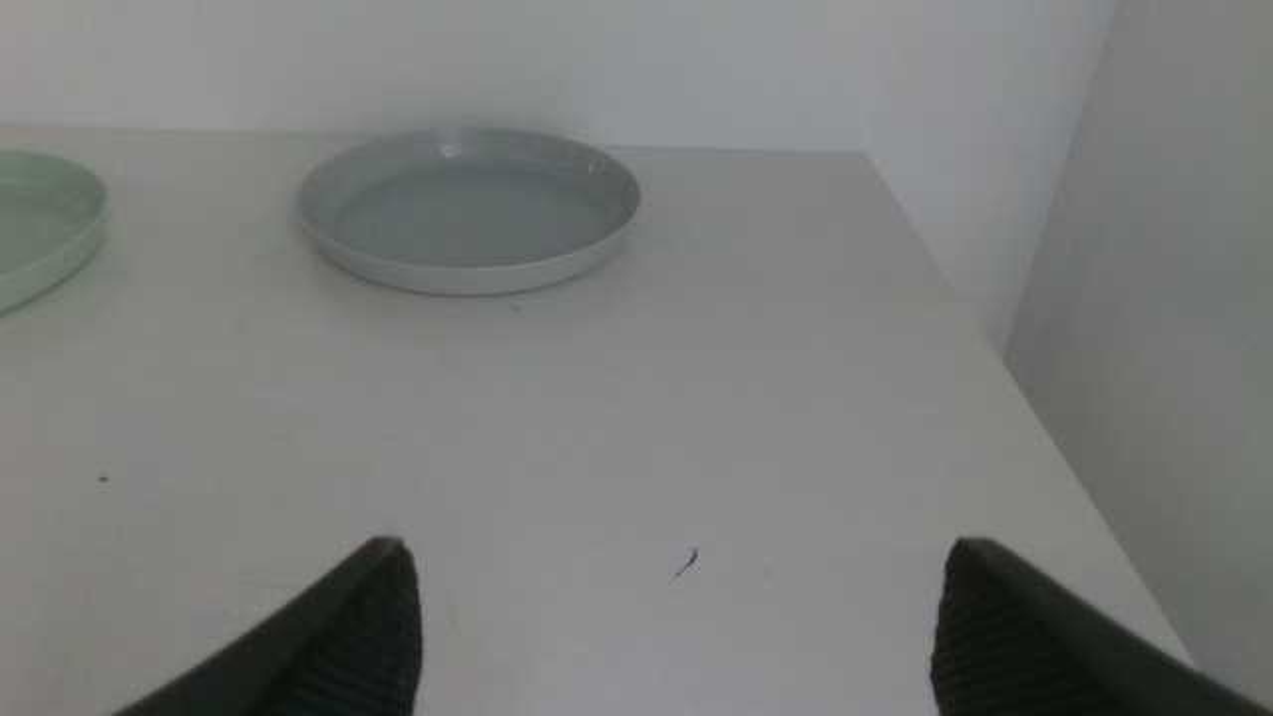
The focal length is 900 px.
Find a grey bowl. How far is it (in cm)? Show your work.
Position in the image: (458, 211)
Opposite edges: (301, 212), (635, 212)
Apparent size = 635 - 301 = 334 px
Actual size: about 18.1 cm
Depth = focal length * actual size / apparent size = 900 * 18.1 / 334 = 48.8 cm
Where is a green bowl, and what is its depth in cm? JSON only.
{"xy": [50, 189], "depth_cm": 51.8}
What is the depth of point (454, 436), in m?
0.361
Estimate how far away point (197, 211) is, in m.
0.509
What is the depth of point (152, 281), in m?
0.445
